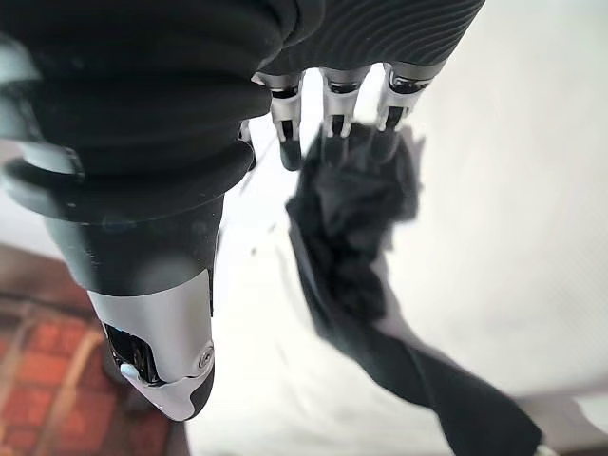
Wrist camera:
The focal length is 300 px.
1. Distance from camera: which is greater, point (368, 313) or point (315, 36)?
Point (368, 313) is further away.
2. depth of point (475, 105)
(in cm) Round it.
Roughly 35 centimetres from the viewpoint.
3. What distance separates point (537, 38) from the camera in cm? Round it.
31 centimetres from the camera.
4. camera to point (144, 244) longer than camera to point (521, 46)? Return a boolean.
false
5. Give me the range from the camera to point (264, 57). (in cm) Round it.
Its depth is about 6 centimetres.
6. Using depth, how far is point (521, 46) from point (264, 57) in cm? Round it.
My estimate is 40 centimetres.
